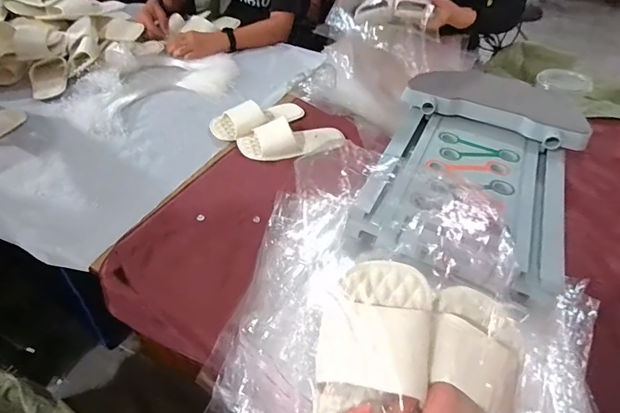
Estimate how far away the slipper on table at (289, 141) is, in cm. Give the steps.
Edges: (242, 154), (334, 128)
Actual size ≈ 20.6 cm
Apparent size = √((334 - 242)² + (154 - 128)²) = 96 px
Focal length ≈ 400 px
Distance from the camera = focal length × actual size / apparent size = 400 × 20.6 / 96 = 85.8 cm
